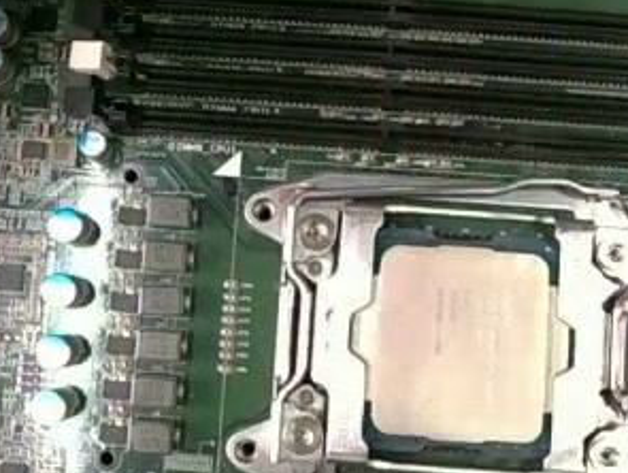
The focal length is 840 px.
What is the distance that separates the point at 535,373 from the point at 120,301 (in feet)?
0.317

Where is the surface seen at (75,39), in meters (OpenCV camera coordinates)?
(-0.057, -0.047, 0.202)

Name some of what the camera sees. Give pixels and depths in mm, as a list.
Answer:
- cpu cover [624,356]: 191 mm

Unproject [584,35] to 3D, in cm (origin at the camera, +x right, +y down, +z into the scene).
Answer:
(6.4, -4.8, 20.0)

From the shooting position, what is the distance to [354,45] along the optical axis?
7.89 inches

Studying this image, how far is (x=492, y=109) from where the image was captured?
0.656 ft

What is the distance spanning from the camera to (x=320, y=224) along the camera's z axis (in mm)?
194

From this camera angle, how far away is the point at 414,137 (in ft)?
0.650

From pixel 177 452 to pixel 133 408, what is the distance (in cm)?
1.5

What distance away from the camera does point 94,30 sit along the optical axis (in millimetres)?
188

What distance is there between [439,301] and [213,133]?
6.6 cm

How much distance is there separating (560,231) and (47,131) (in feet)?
0.404

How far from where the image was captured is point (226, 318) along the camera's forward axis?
0.647ft

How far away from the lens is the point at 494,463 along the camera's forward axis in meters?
0.192

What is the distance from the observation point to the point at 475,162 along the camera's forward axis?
0.661 feet
